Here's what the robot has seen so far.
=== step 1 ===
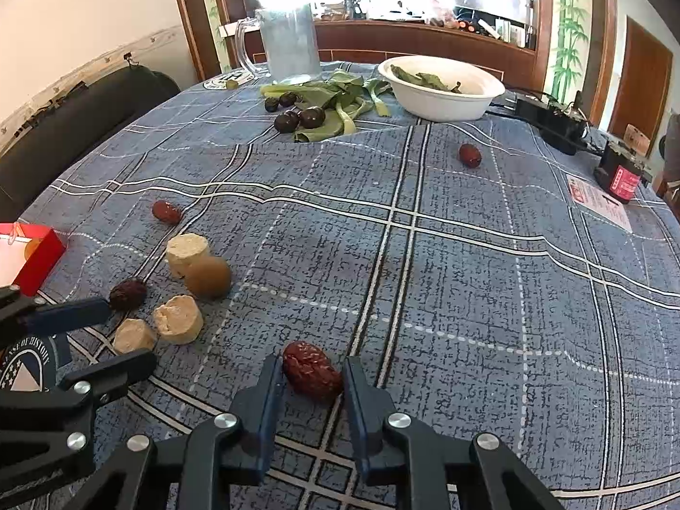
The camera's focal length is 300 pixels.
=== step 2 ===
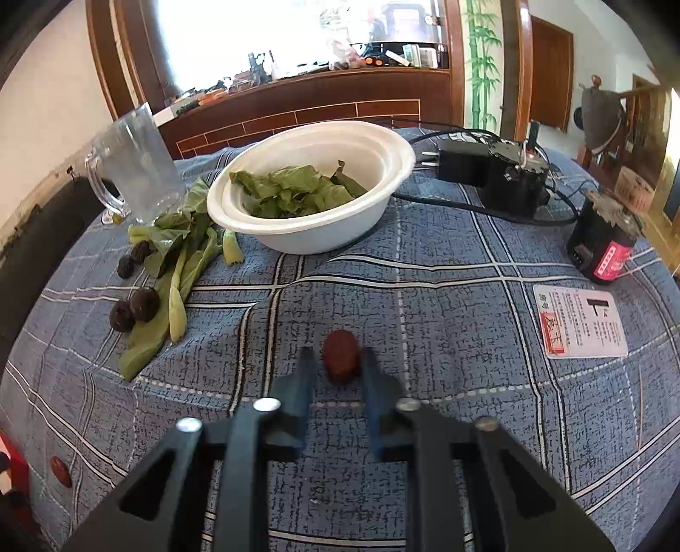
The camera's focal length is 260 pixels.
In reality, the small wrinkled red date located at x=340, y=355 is 1.8 cm wide.
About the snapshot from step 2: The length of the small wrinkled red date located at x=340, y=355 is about 2.6 cm.
